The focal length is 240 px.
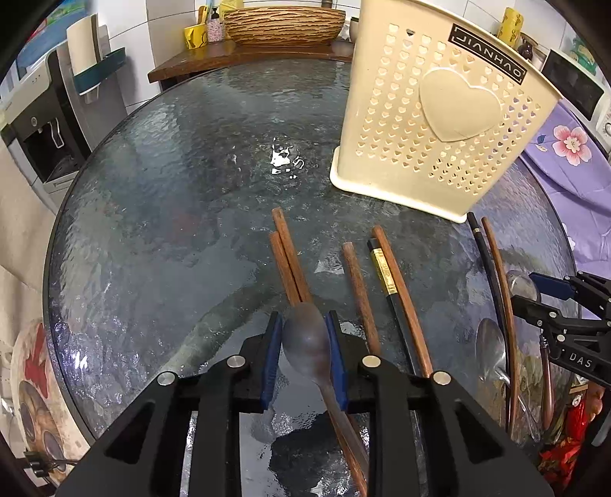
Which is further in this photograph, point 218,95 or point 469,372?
point 218,95

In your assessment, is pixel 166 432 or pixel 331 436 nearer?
pixel 166 432

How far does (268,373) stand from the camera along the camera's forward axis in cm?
7.5

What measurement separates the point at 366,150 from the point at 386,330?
0.119 meters

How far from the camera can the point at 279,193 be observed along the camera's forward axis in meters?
0.178

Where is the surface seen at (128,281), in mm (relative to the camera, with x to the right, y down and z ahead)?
(-126, 17, 133)

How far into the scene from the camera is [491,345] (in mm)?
129

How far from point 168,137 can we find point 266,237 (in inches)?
7.58

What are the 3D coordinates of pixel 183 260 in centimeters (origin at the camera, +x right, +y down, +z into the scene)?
(-8.3, 0.3, 14.4)

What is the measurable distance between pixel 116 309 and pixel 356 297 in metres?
0.165

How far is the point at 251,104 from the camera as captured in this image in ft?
0.837

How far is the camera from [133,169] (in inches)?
7.36

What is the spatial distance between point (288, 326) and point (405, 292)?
7.5cm

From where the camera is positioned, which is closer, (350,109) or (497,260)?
(350,109)

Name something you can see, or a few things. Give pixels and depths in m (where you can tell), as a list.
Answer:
- cream perforated utensil holder (438, 126): 0.111 m
- dull spoon (307, 344): 0.117 m
- glass desk (172, 190)

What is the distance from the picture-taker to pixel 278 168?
0.193 metres

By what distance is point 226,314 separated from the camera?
5.14 inches

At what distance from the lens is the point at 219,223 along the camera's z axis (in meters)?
0.161
